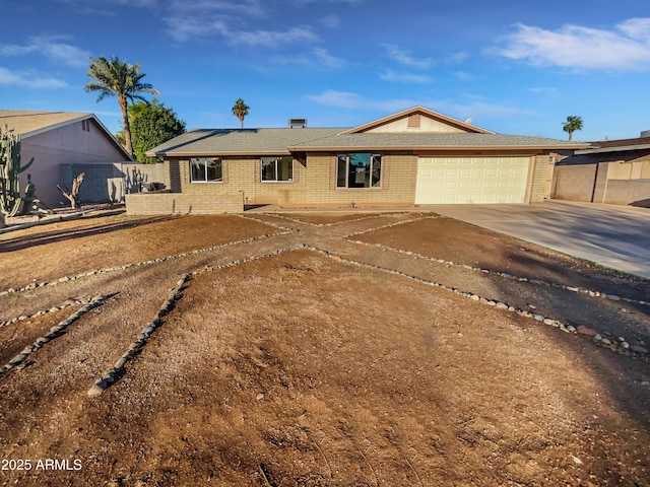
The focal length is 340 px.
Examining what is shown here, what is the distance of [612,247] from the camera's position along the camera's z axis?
8.59 metres

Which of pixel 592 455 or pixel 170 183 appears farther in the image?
pixel 170 183

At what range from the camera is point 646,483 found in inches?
89.5

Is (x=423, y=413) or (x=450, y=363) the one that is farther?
(x=450, y=363)

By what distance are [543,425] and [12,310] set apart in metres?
6.77

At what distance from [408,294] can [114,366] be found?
4071 millimetres

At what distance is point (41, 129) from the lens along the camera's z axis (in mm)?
17328

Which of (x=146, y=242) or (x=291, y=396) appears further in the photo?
(x=146, y=242)

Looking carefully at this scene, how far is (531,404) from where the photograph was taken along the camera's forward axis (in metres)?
3.02

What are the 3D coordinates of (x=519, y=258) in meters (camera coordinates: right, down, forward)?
(4.35, 0.33, 7.62)

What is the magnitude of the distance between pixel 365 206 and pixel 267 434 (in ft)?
46.8

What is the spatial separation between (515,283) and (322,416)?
4691 millimetres

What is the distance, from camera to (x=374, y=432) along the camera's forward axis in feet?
8.82

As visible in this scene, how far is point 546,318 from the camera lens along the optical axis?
15.3ft

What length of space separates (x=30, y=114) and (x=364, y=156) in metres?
20.6

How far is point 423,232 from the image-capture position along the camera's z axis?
1043 centimetres

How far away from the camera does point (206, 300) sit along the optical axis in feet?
17.1

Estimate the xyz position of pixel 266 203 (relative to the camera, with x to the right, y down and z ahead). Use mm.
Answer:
(-3099, -2129, 18094)

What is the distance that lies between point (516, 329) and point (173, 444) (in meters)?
4.03

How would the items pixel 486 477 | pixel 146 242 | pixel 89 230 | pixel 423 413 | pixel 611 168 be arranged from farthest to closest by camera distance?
1. pixel 611 168
2. pixel 89 230
3. pixel 146 242
4. pixel 423 413
5. pixel 486 477

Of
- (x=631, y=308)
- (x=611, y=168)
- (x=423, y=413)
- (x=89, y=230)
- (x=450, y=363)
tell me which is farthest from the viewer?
(x=611, y=168)

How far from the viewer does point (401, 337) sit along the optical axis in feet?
13.6

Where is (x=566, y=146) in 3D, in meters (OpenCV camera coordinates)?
(10.54, -4.24, 14.90)
